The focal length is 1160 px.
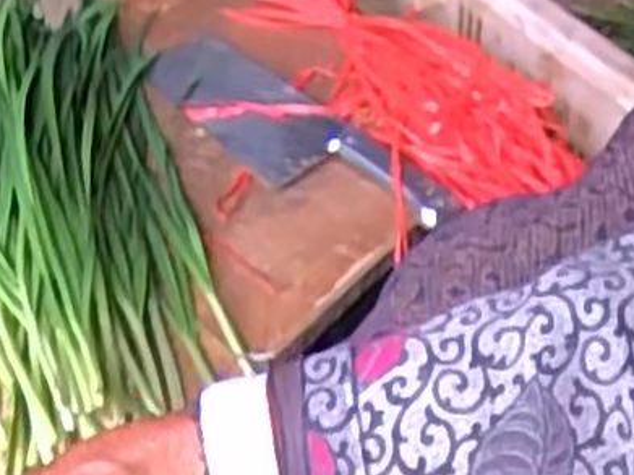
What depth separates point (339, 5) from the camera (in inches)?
36.07

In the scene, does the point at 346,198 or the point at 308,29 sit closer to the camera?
the point at 346,198

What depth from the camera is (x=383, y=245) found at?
2.518ft

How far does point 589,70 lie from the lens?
2.596ft

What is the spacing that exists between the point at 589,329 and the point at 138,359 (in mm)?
366

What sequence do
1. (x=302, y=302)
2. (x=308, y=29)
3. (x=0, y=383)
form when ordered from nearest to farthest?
(x=0, y=383)
(x=302, y=302)
(x=308, y=29)

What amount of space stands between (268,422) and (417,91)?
0.505 m

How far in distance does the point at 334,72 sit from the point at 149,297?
26.3 cm

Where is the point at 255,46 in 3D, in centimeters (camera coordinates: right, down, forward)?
(-4.9, -15.3, 92.5)

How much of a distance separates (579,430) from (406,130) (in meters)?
0.461

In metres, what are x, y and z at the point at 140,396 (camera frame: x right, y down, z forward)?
(-0.098, 0.088, 0.651)

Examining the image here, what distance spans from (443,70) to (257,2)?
0.191m

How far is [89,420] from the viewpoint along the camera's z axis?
0.622 meters

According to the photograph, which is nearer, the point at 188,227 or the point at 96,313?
the point at 96,313

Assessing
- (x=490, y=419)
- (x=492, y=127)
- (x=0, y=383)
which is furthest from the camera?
(x=492, y=127)

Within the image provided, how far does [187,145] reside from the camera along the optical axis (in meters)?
0.835

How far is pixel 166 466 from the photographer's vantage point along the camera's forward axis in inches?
14.55

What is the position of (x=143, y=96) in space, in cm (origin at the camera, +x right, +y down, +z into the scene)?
(-13.0, -10.6, 86.7)

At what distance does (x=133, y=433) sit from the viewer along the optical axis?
1.229 ft

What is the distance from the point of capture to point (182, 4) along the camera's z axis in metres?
0.965

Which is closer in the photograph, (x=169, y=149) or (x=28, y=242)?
(x=28, y=242)

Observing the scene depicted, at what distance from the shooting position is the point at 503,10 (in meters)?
0.832

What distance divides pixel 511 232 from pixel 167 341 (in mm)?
298
